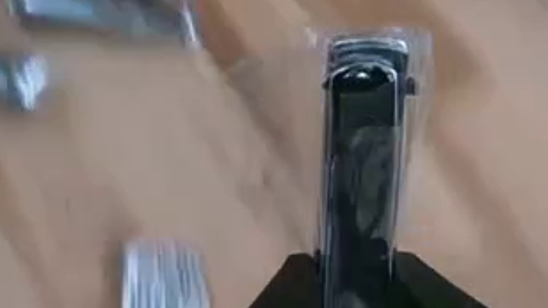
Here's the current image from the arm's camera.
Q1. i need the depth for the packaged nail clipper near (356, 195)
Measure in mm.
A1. 83 mm

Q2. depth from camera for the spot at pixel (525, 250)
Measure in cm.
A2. 18.8 cm

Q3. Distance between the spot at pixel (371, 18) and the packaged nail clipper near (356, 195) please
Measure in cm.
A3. 16.0 cm

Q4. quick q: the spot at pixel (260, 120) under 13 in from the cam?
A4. yep

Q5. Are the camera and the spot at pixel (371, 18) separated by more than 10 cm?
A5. yep

